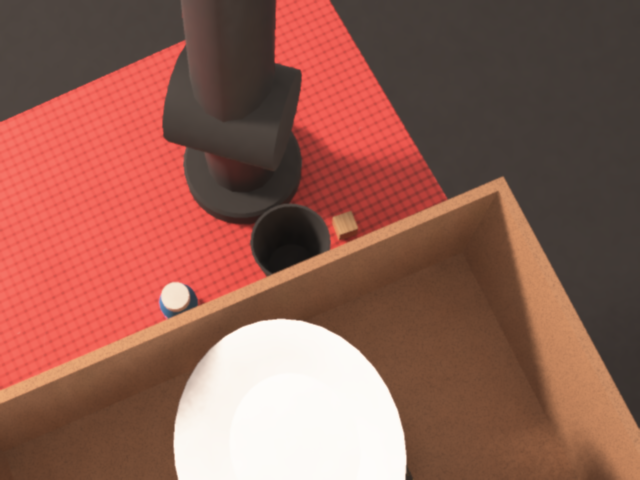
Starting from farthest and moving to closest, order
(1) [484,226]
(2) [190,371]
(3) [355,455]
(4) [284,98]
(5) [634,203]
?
(5) [634,203] → (2) [190,371] → (1) [484,226] → (4) [284,98] → (3) [355,455]

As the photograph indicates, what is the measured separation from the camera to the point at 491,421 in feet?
3.518

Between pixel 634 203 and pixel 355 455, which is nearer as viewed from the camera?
pixel 355 455

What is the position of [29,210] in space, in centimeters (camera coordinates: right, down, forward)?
(-35.4, -3.6, 113.9)

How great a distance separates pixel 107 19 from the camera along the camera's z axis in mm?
2209

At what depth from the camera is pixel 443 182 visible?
2.104 metres

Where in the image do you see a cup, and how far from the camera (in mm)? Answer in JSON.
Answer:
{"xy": [288, 237], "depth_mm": 1110}

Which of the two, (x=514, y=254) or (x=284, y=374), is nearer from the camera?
(x=284, y=374)

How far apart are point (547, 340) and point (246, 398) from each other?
31.6 cm

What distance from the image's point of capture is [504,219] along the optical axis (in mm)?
941

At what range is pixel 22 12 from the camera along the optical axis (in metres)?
2.210

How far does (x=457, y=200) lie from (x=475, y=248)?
167 millimetres

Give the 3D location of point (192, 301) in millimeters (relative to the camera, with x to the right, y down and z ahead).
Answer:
(-141, 68, 1038)

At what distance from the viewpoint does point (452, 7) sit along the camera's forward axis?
2.236 m

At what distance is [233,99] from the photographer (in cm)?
89.7

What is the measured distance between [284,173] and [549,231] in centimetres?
110.2

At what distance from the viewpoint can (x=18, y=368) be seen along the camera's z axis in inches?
42.63

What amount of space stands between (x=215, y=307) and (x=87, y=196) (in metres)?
0.342
